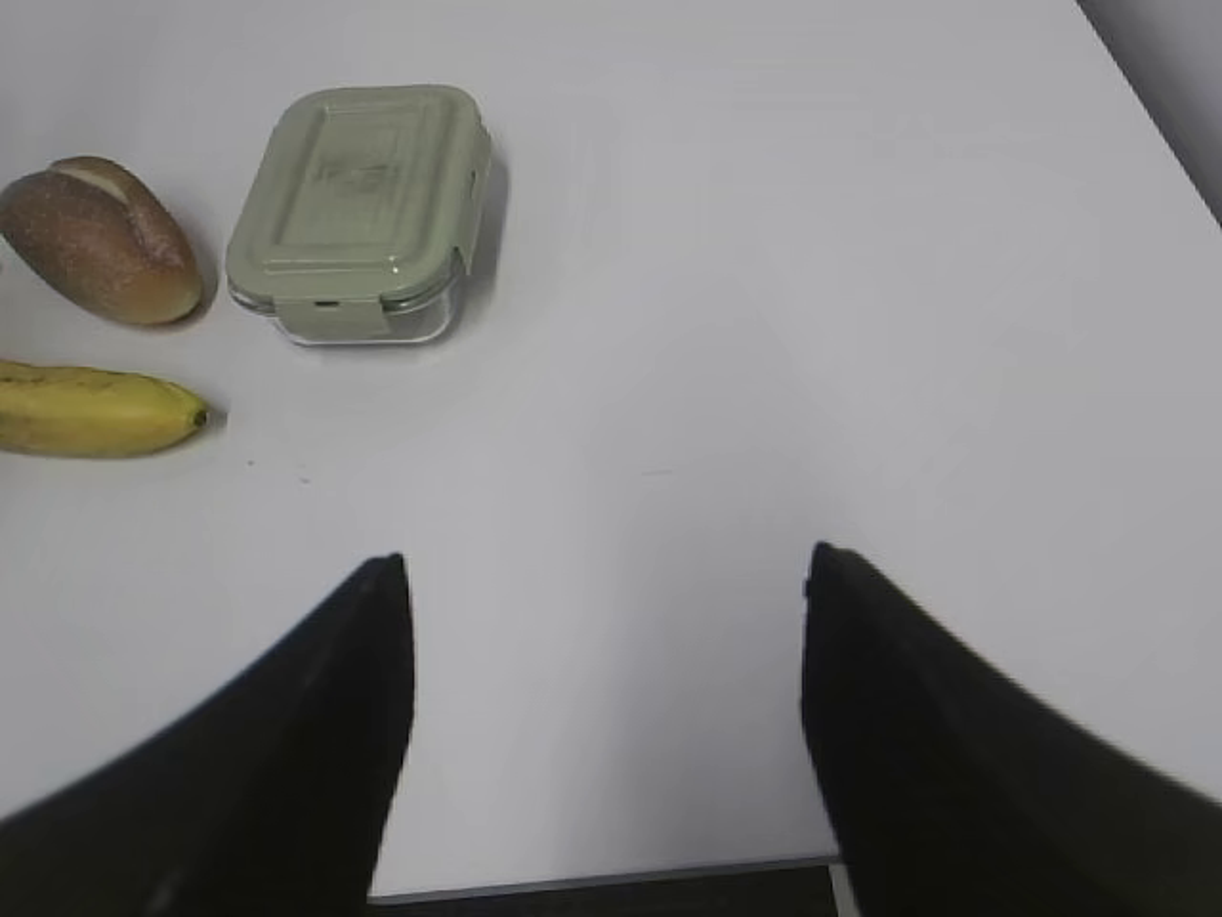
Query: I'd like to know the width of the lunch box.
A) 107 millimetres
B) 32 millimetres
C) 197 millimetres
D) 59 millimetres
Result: A
